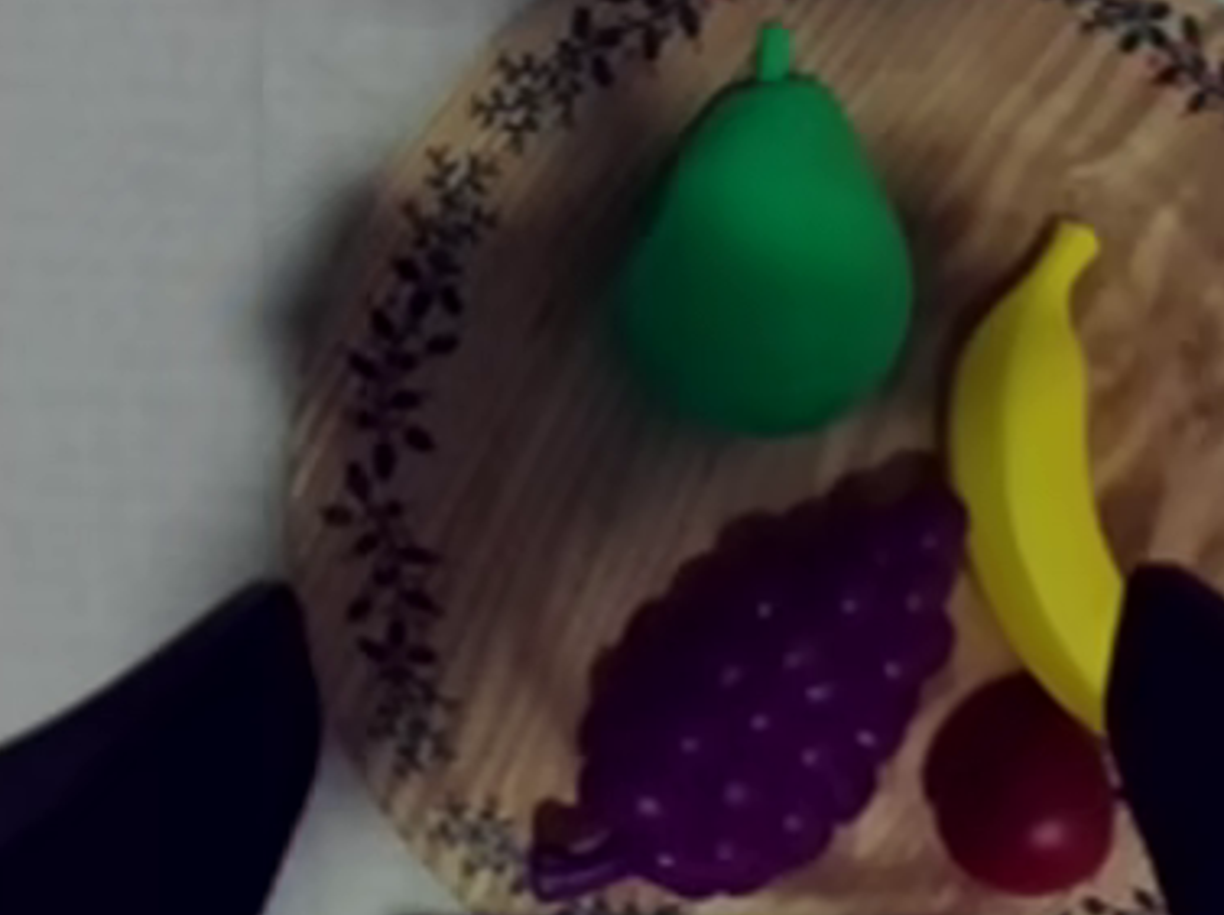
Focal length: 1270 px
distance from camera to the banana	283 mm
width across the pear	57 mm
more distant of the pear / the board	the board
